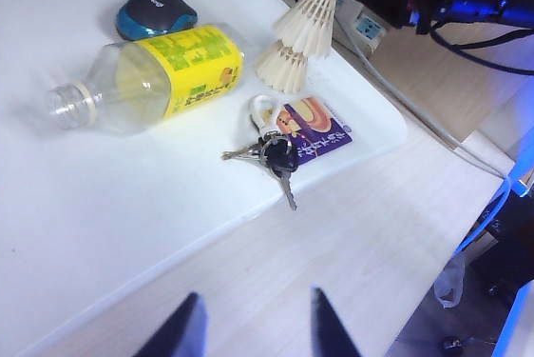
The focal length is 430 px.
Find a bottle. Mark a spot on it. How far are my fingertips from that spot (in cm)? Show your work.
Where the fingertips would meet: at (258, 303), depth ≈ 9.5 cm
Bottle: at (142, 81), depth ≈ 30.8 cm
Ahead = object depth - fingertip depth = 30.8 - 9.5 = 21.3 cm
Right of the fingertips ≈ -10.4 cm
Down from the fingertips ≈ -7.2 cm
Total distance = sqrt(ahead^2 + right^2 + down^2) = sqrt(21.3^2 + (-10.4)^2 + (-7.2)^2) = 24.8 cm
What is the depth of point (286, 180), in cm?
37.5
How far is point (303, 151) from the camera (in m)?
0.410
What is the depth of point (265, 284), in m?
0.367
